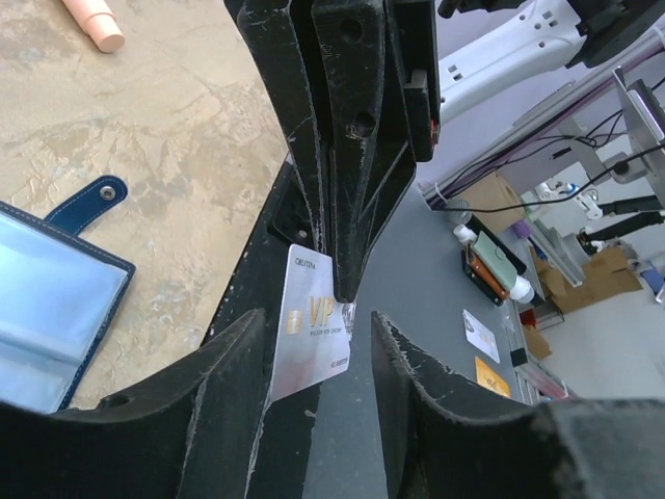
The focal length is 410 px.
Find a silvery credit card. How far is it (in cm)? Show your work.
Pixel: (315, 330)
Edges: (308, 387), (324, 255)
Size in pixels = sqrt((324 - 308)**2 + (387 - 255)**2) = 133 px
True size ~ 5.4 cm
Distance from the camera = focal length * true size / size in pixels = 410 * 5.4 / 133 = 16.6 cm
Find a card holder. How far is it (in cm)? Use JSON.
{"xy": [63, 286], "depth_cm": 23.8}
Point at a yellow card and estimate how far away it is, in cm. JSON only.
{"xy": [488, 374], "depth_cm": 60.2}
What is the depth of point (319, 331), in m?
0.17
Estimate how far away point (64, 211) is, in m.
0.27
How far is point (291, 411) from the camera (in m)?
0.32
